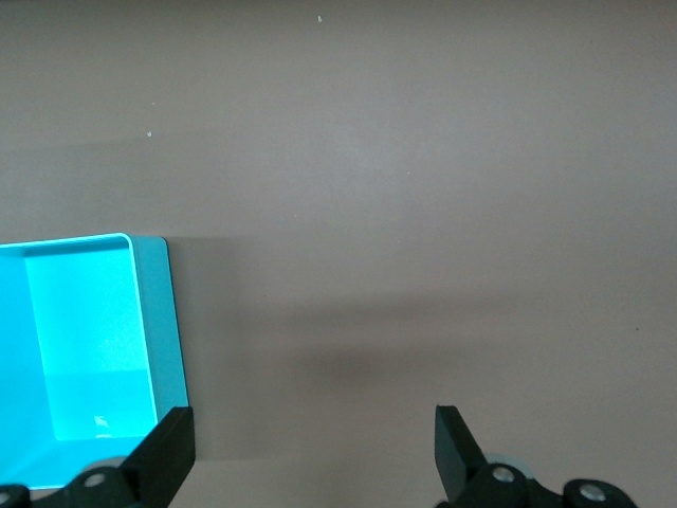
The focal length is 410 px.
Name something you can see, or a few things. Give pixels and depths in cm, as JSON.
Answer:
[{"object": "blue tray", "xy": [160, 328], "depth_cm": 54.2}]

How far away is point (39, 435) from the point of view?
603mm

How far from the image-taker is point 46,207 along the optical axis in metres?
0.593

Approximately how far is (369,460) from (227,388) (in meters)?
0.235

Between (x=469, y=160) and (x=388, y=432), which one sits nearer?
(x=469, y=160)

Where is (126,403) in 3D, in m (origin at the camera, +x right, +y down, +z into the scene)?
(-0.326, 0.220, 0.616)

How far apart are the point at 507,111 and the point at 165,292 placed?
20.56 inches

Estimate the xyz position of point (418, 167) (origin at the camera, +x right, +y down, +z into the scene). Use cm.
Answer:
(10.3, -12.2, 55.1)

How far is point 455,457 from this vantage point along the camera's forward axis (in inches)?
4.82

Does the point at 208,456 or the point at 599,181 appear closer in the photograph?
the point at 599,181

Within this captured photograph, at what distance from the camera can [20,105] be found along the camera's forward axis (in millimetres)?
578

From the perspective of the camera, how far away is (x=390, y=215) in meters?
0.561

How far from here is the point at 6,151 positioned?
1.927ft

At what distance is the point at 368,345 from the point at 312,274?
129 mm

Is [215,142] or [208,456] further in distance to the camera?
[208,456]

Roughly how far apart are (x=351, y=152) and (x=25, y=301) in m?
0.519

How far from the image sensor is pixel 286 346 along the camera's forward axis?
0.592 metres

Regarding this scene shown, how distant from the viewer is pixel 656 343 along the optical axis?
556mm
